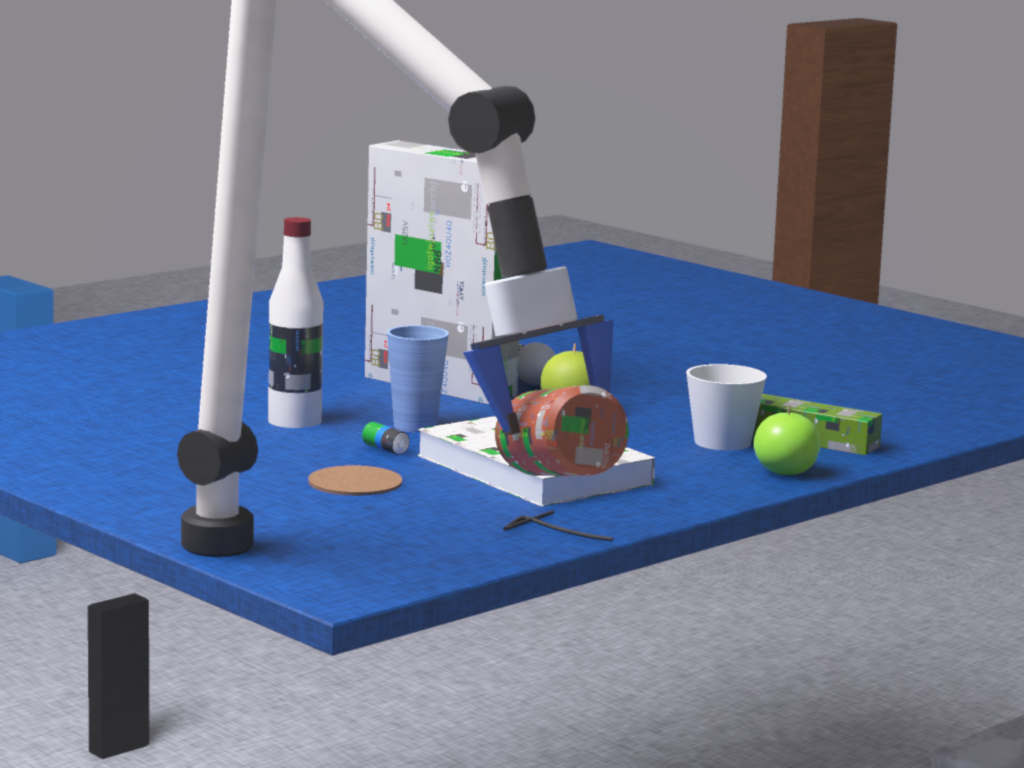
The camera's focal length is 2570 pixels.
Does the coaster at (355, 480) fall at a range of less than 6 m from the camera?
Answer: yes
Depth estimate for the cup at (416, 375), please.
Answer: 2.85 m
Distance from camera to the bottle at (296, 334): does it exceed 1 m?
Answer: yes
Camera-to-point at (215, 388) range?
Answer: 2.39 m
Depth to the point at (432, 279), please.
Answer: 3.02 m
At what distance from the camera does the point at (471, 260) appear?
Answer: 2.98 m
